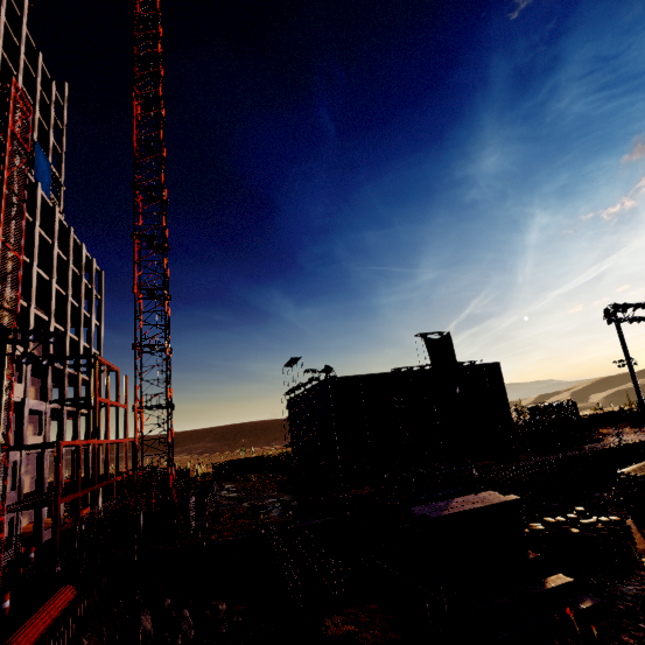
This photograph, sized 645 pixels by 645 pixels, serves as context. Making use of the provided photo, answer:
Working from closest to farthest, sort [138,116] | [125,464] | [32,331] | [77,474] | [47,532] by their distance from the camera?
[32,331] < [77,474] < [47,532] < [138,116] < [125,464]

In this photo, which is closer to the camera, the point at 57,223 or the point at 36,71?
the point at 57,223

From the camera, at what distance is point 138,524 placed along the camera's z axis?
2666 centimetres

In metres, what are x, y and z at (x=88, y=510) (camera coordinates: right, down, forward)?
(-24.35, 19.67, 38.90)

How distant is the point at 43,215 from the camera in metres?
40.4

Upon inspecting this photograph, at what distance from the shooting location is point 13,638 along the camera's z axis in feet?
44.0

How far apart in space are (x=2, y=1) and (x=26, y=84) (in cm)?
924

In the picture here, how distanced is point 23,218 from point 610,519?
37.7 metres

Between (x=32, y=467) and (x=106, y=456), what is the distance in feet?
28.8

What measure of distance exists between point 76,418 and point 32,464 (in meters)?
5.85

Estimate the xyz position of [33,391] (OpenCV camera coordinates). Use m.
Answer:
(-30.97, 7.51, 40.71)

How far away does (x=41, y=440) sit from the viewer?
108 ft

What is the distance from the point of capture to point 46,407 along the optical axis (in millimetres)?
34118

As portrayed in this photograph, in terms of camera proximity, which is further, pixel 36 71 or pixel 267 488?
pixel 36 71

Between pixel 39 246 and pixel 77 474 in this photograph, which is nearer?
pixel 77 474

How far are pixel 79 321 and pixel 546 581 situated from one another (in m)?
48.9

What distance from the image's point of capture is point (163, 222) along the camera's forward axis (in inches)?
1362

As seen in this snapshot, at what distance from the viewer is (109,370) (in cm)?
4012

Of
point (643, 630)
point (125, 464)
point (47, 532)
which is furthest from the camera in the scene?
point (125, 464)

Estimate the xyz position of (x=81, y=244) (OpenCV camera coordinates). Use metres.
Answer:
(-29.40, -9.40, 46.81)

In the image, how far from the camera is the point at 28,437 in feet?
101

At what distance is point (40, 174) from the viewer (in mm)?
41746

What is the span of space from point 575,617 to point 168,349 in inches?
1224
